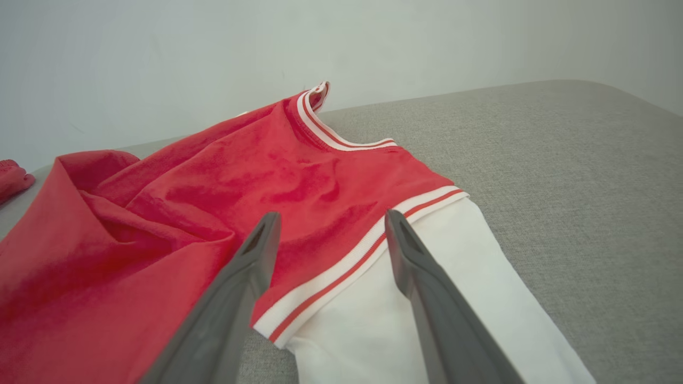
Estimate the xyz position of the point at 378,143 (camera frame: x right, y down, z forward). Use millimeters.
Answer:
(33, -66, 249)

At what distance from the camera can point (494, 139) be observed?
24.3 centimetres

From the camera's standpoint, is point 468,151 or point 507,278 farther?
point 468,151

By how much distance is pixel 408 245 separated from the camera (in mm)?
87

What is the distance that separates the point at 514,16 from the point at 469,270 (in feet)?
1.743

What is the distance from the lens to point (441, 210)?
0.565ft

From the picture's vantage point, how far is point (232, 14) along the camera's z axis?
18.20 inches

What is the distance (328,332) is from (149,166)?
0.200m

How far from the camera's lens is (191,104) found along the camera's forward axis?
565 millimetres

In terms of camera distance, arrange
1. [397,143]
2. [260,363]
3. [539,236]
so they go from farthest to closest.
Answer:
[397,143]
[539,236]
[260,363]

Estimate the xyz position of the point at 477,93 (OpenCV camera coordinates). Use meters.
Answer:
(0.187, -0.167, 0.360)

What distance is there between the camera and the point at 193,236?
0.586 feet

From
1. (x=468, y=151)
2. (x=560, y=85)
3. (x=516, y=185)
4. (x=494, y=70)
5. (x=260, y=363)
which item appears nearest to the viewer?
(x=260, y=363)

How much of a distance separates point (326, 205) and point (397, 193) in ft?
0.168

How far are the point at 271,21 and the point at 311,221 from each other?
472mm

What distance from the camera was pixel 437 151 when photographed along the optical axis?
23.9 cm

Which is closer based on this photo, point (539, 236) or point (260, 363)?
point (260, 363)

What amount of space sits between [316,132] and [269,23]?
364mm

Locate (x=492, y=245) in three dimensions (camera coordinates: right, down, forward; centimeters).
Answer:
(8.9, 1.9, 15.5)

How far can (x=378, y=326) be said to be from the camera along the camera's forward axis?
12.8 cm

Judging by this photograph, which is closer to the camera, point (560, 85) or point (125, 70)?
point (560, 85)

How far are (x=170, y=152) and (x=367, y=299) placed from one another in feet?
0.666

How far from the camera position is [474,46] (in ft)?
1.555
